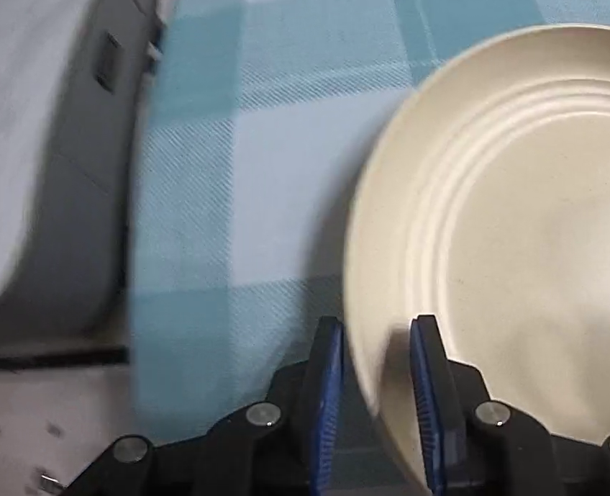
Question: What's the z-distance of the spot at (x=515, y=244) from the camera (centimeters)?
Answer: 13.3 centimeters

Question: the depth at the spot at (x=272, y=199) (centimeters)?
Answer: 16.4 centimeters

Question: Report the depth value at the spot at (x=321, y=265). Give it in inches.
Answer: 6.0 inches

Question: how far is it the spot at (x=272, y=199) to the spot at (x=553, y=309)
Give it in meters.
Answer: 0.106 meters

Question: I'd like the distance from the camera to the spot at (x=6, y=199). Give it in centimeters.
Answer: 32.4 centimeters

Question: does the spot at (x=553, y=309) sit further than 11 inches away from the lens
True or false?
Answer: false

